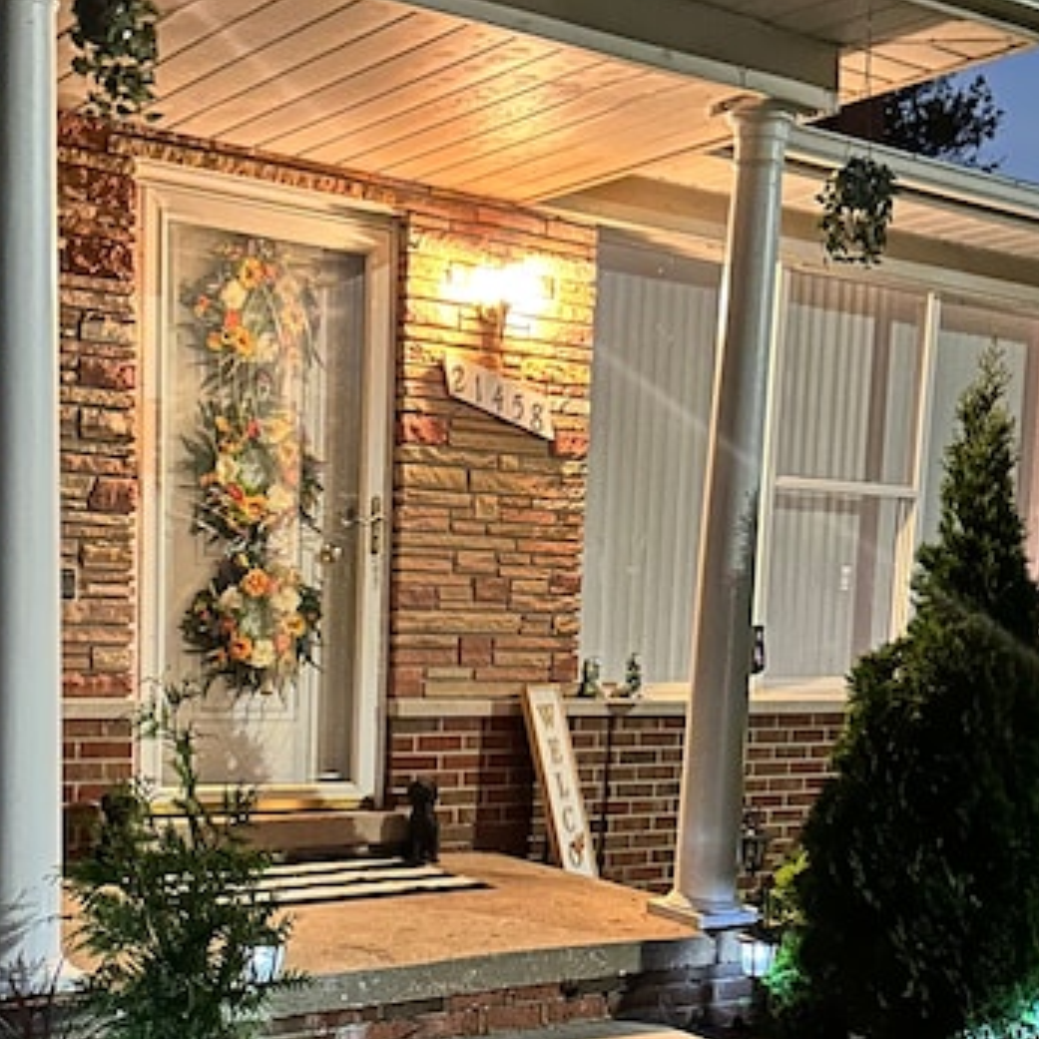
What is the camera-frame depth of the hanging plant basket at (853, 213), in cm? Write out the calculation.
Edge pixels: (856, 156), (856, 266)
Physical span parallel to the image plane ~ 33.0 cm
Span in pixels = 266 - 156 = 110 px
Focal length ~ 1850 px
Distance from the camera = focal length * physical span / span in pixels = 1850 * 33.0 / 110 = 555.0 cm
